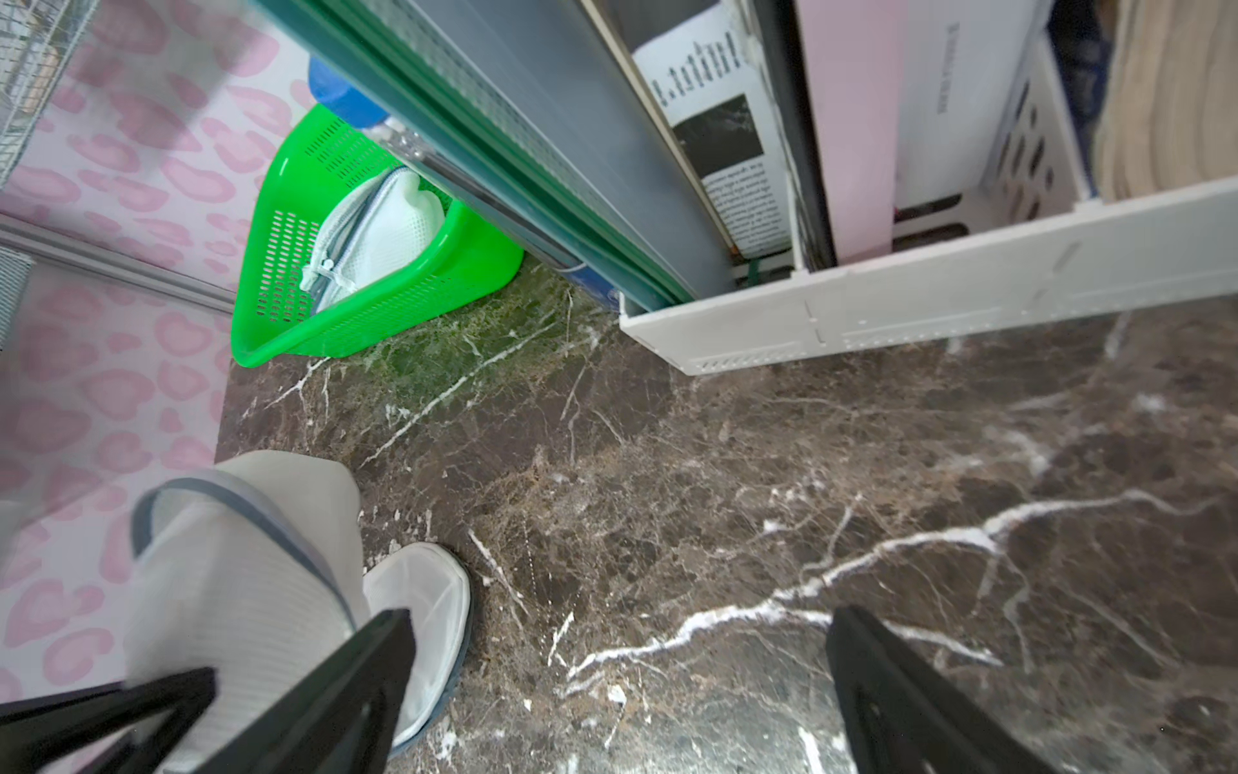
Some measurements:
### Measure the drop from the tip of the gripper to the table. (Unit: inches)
~6.6 inches

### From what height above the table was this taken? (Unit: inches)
~10.2 inches

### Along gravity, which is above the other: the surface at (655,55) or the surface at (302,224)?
the surface at (655,55)

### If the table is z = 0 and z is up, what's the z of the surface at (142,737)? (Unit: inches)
~7.4 inches

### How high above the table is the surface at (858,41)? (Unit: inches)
~6.6 inches

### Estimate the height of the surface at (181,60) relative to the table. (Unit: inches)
~7.5 inches

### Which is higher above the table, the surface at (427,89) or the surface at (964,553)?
the surface at (427,89)

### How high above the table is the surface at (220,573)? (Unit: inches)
~6.6 inches

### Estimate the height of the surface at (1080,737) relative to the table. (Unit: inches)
~0.0 inches

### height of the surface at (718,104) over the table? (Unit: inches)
~4.7 inches

